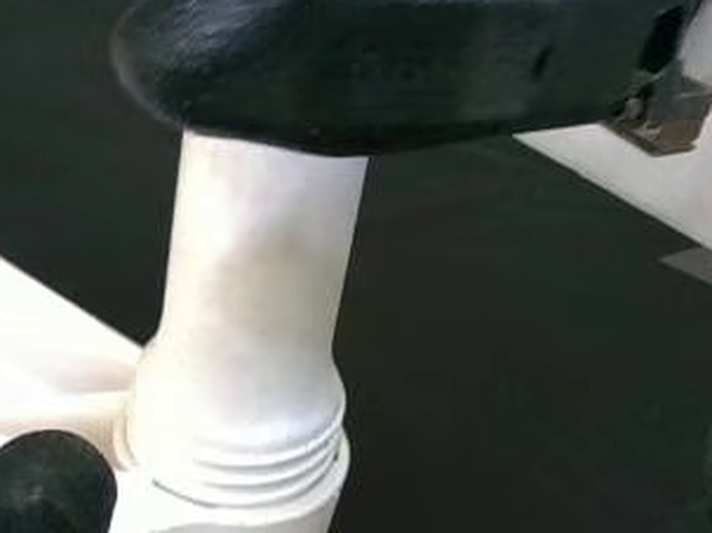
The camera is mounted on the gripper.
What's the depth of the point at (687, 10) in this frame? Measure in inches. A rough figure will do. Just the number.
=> 6
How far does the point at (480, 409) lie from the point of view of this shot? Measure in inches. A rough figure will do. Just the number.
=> 14
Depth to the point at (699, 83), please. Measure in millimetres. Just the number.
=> 163
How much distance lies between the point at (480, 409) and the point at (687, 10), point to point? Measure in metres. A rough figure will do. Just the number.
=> 0.23
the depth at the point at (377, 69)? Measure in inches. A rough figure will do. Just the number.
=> 5
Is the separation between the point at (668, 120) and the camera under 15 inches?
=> Yep
